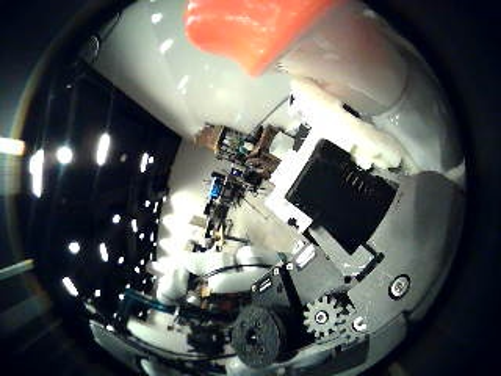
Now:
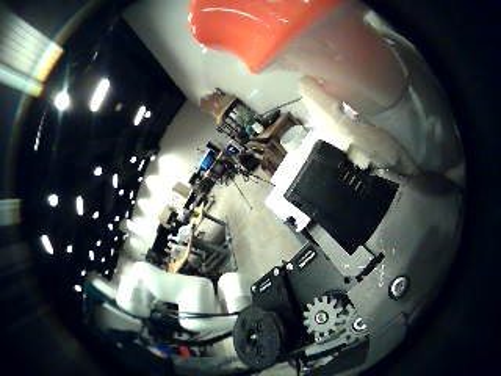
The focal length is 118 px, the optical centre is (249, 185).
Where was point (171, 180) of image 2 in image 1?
[187, 216]
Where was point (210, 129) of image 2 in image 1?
[211, 160]
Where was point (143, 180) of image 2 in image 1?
[160, 222]
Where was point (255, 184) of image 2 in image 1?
[264, 195]
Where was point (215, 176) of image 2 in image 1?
[227, 200]
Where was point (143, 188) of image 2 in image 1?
[162, 229]
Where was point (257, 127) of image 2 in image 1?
[248, 146]
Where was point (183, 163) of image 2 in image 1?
[195, 197]
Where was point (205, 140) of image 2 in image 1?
[209, 170]
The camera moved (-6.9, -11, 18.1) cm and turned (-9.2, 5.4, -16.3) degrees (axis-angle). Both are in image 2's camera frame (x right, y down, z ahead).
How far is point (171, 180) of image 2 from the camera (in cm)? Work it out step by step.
In image 1: (187, 216)
Lens distortion: too large to triangulate
Estimated depth ≈ 519.2 cm
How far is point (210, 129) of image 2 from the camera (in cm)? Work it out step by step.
In image 1: (211, 160)
Lens distortion: too large to triangulate
Estimated depth ≈ 516.7 cm
